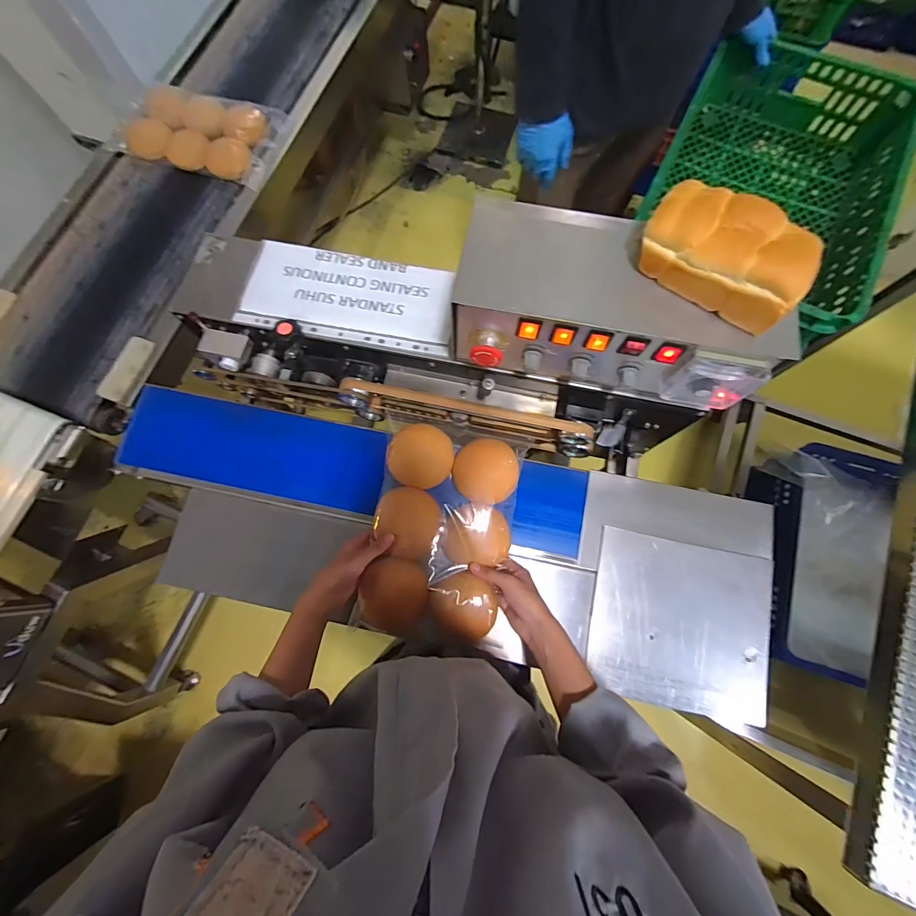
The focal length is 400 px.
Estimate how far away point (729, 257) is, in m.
0.358
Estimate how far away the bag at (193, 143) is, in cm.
93.5
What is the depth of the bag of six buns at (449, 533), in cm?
59.0
